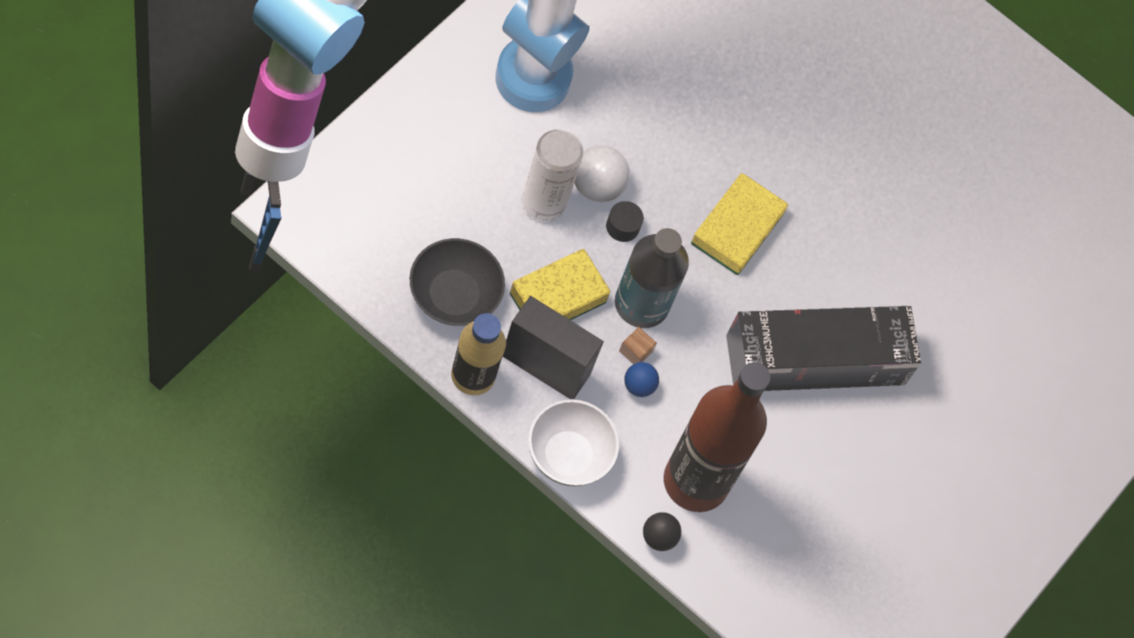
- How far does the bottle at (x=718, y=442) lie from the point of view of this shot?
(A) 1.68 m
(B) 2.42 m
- (B)
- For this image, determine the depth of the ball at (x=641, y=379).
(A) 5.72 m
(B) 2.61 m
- (B)
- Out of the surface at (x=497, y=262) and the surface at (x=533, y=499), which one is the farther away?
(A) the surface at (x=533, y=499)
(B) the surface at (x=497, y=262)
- (A)
